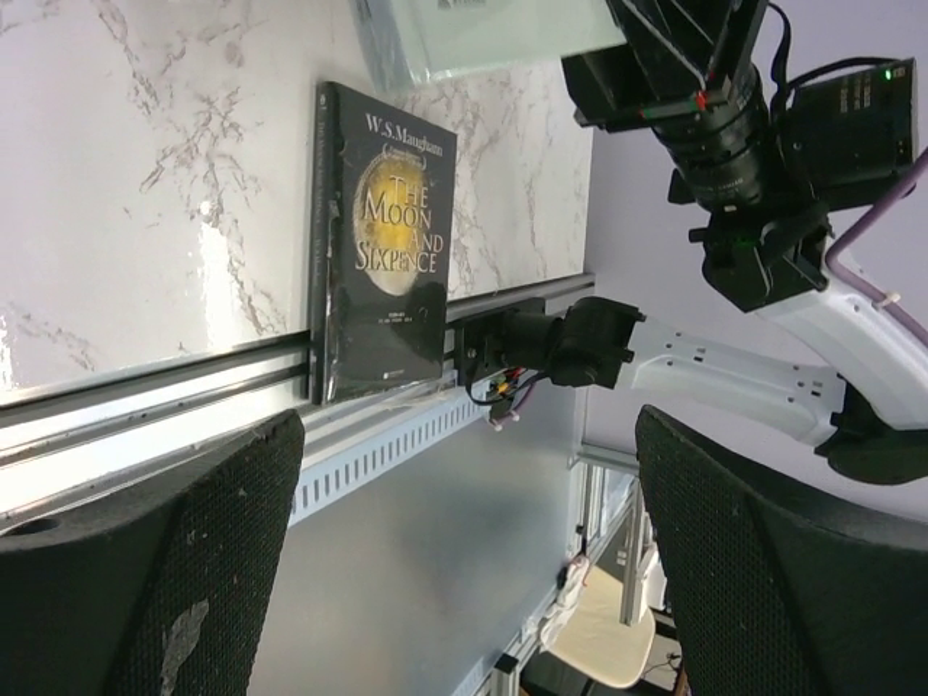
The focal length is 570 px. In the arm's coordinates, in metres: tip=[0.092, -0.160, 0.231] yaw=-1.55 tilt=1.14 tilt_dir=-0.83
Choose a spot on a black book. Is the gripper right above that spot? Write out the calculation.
Black book: at (384, 160)
Where the gripper would land: (53, 332)
Gap right in the picture: about 0.221 m
Gap up in the picture: about 0.090 m
Picture right, in the arm's axes = (cos(yaw), sin(yaw)) = (cos(-1.55), sin(-1.55)) = (0.021, -1.000)
Picture up, in the arm's axes = (-sin(yaw), cos(yaw)) = (1.000, 0.021)
Move = gap right * picture right + gap up * picture up = 0.221 * (0.021, -1.000) + 0.090 * (1.000, 0.021) = (0.095, -0.219) m
Goal = tip + move = (0.092, -0.160) + (0.095, -0.219) = (0.187, -0.379) m
Distance to move = sqrt(0.095^2 + (-0.219)^2) = 0.239 m
Lined up (within 0.02 m)? 0.239 >= 0.02, so no
